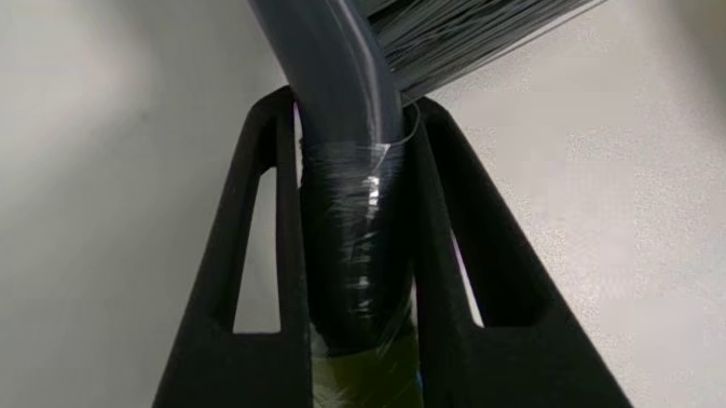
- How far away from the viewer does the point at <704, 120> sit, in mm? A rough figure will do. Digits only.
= 178
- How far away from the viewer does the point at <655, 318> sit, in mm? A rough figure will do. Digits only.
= 177
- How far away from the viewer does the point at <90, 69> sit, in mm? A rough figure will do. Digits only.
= 151
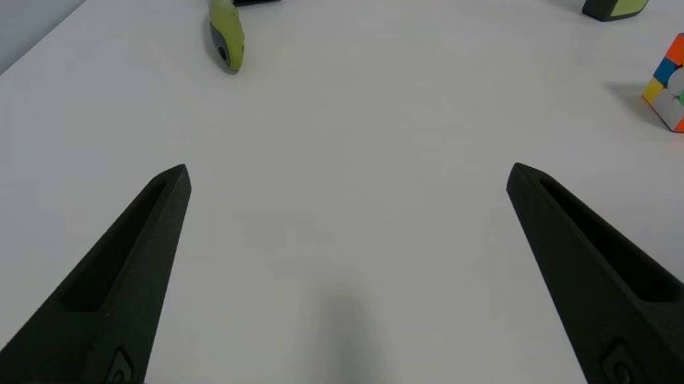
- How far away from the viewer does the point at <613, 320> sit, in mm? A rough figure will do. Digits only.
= 79
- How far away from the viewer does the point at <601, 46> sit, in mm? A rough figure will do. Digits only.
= 443
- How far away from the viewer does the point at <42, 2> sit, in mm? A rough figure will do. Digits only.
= 413
